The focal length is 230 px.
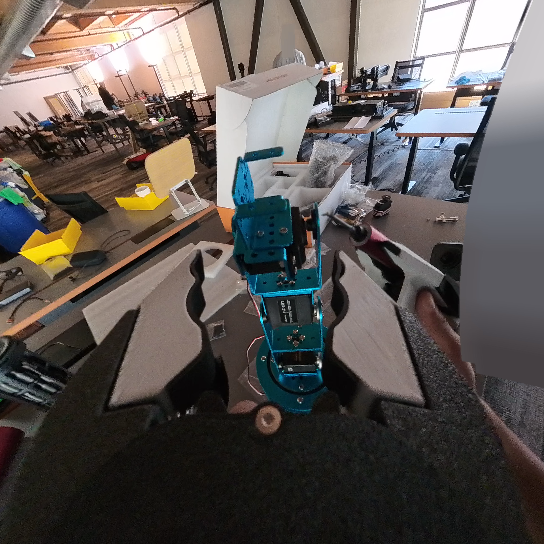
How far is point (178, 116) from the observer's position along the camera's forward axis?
441.3 centimetres

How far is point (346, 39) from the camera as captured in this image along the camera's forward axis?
4969 millimetres

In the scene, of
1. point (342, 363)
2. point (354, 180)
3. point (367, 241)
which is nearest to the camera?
point (342, 363)

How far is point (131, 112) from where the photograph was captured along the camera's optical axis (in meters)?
4.91

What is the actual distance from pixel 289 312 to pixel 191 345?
0.13 m

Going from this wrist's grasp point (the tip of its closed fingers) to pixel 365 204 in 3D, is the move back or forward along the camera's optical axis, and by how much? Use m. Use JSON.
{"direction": "forward", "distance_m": 0.518}

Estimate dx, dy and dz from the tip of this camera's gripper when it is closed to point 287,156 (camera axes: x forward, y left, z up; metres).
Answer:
(0.646, -0.054, 0.390)

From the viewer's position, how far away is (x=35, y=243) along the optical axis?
1.36 meters

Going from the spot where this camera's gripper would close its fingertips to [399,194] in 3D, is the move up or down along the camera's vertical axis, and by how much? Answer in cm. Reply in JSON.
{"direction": "up", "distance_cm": 21.9}

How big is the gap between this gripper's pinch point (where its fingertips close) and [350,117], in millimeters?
3052

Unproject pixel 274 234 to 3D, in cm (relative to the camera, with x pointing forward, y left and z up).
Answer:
(13.6, -0.1, 2.2)

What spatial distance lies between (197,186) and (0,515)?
4.00 metres

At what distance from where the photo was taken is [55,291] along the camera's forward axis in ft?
3.56

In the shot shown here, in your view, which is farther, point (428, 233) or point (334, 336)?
point (428, 233)

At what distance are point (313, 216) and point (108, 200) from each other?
16.946ft

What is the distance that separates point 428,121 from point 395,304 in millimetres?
2805

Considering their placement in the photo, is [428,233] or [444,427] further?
[428,233]

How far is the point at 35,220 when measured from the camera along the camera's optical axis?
3024 millimetres

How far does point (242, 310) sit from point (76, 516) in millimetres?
438

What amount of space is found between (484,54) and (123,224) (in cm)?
652.6

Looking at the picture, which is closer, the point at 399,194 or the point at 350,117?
the point at 399,194

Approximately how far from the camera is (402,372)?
0.216 feet

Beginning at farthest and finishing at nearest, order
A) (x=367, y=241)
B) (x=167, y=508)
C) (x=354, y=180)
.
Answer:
(x=354, y=180), (x=367, y=241), (x=167, y=508)

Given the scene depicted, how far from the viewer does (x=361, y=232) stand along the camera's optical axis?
0.586 feet

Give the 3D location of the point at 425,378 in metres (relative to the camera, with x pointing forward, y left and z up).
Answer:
(0.064, -0.043, -0.030)

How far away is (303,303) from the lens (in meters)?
0.19

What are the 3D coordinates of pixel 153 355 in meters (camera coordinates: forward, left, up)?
(0.070, 0.036, -0.026)
